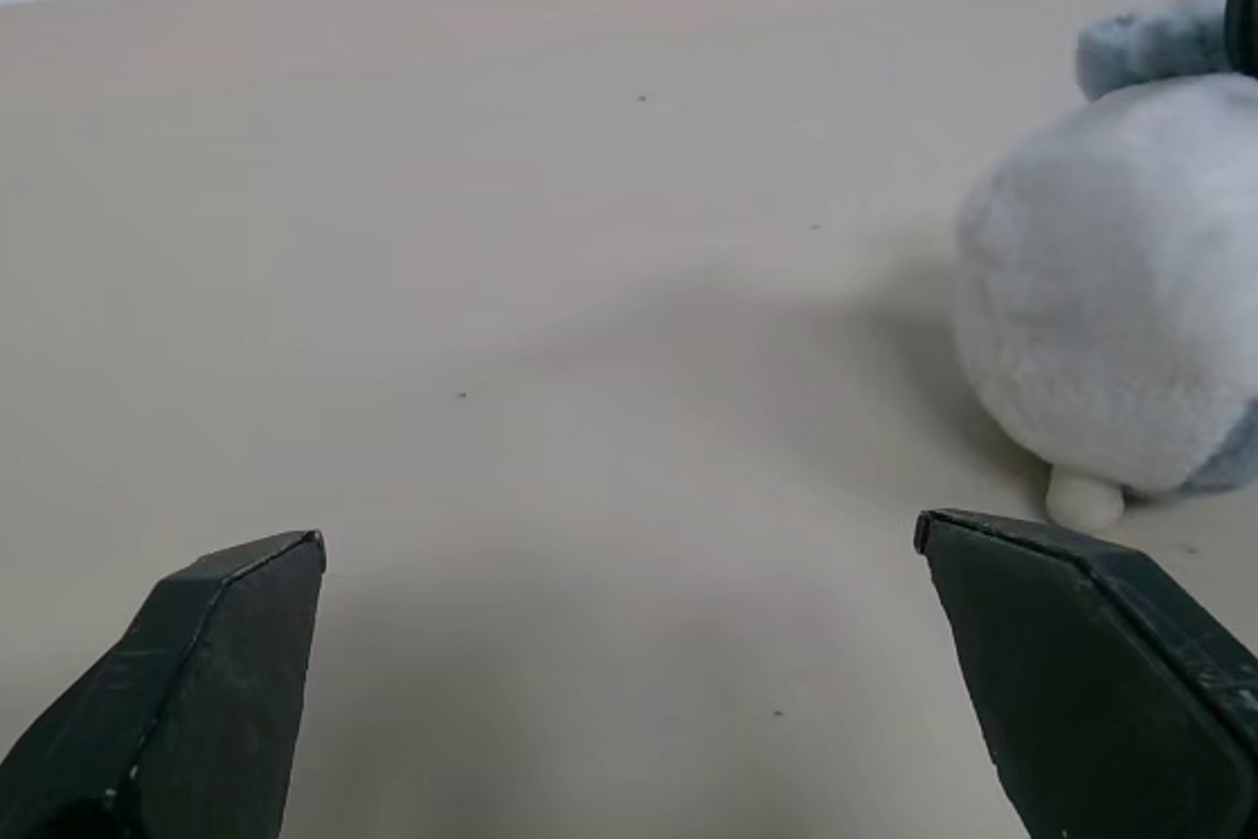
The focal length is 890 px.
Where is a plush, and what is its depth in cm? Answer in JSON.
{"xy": [1126, 289], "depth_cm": 14.7}
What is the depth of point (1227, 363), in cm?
14.1
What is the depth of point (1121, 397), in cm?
15.0
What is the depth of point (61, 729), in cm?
6.3
